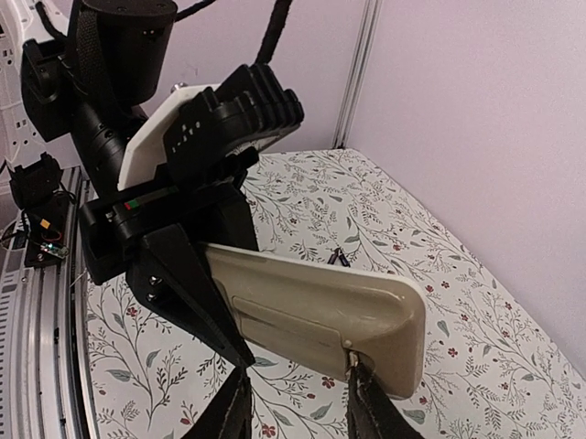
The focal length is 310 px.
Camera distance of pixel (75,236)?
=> 450 millimetres
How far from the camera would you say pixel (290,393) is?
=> 325 millimetres
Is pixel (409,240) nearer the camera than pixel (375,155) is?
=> yes
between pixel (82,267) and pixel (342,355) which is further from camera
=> pixel (82,267)
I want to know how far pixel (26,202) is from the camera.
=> 359 millimetres
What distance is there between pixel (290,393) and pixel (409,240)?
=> 392 millimetres
